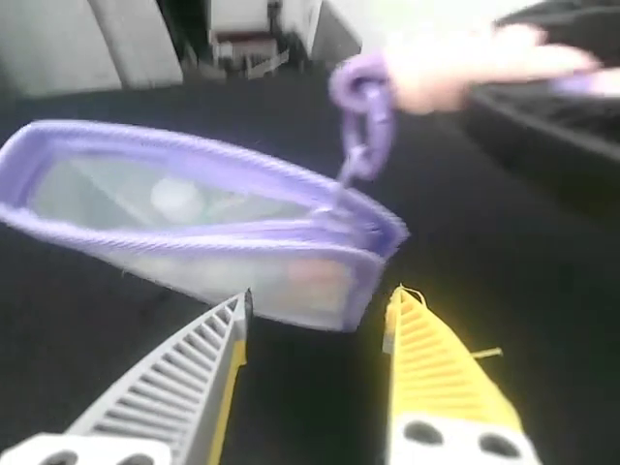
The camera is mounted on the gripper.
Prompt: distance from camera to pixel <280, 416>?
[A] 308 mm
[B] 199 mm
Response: [A]

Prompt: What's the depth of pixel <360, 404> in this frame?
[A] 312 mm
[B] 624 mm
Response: [A]

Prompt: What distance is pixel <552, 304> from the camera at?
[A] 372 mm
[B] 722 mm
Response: [A]

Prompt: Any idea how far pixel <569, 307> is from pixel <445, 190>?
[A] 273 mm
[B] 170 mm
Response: [B]

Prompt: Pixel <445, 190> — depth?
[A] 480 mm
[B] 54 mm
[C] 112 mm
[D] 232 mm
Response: [A]

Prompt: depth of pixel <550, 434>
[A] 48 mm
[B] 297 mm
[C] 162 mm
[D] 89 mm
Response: [B]

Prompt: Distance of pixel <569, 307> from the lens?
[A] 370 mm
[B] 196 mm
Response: [A]

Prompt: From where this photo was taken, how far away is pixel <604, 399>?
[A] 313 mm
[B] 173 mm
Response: [A]

